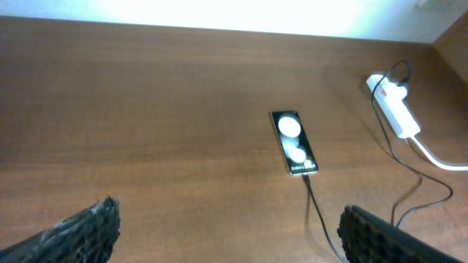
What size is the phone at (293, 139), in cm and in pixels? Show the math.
True size: about 16.4 cm
Endpoints: (284, 111), (305, 174)
Apparent size = sqrt((305 - 284)^2 + (174 - 111)^2) = 66 px
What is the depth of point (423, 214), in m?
0.528
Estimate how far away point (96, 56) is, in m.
0.574
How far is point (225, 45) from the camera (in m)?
0.689
